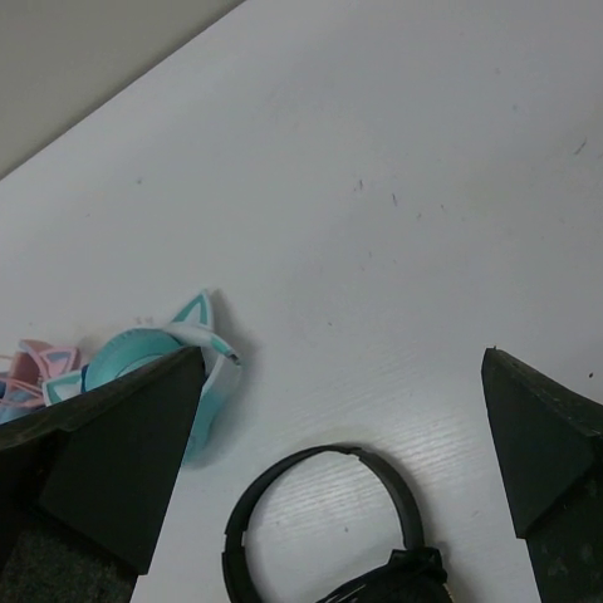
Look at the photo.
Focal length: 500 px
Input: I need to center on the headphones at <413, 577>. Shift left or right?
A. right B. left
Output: A. right
